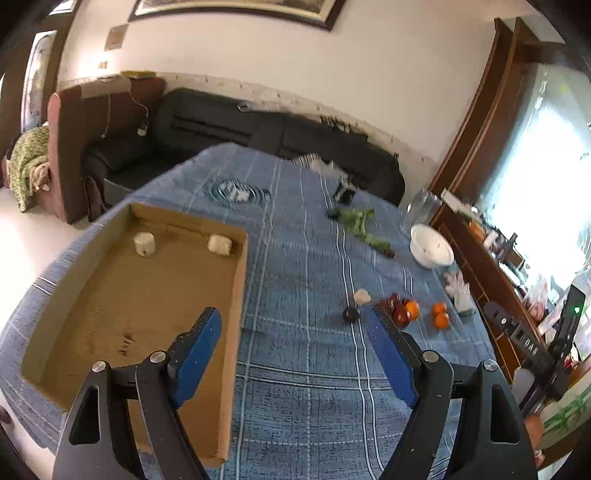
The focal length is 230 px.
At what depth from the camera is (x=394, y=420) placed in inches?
8.15

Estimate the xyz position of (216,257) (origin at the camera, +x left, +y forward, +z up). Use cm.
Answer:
(11.4, 31.8, -1.3)

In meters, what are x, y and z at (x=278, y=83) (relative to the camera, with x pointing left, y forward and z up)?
(0.113, 1.303, 1.174)

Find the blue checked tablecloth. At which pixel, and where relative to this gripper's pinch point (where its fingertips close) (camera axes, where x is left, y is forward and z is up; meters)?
(303, 388), offset (-0.011, 0.089, -0.121)

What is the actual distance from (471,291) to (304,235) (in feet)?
2.656

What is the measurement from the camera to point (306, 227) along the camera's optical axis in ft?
1.540

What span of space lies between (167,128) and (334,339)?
163.4 cm

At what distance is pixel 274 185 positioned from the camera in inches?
22.81

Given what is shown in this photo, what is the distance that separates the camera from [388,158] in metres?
1.358

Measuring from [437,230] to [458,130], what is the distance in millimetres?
755

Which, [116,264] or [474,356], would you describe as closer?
[116,264]

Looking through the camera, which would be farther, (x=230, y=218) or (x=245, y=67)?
(x=245, y=67)

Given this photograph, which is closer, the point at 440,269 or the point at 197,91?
the point at 440,269

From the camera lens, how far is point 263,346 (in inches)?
9.72

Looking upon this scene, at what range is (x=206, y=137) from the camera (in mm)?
1289

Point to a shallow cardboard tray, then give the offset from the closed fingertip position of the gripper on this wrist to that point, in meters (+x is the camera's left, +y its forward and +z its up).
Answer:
(236, 295), offset (0.068, 0.130, -0.021)

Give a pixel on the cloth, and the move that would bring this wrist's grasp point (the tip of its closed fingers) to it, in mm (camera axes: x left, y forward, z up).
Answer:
[236, 191], offset (130, 361, 163)

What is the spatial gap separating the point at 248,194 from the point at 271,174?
157 mm

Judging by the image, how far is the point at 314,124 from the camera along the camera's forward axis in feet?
4.324

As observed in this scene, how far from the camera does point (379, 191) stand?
4.573 feet
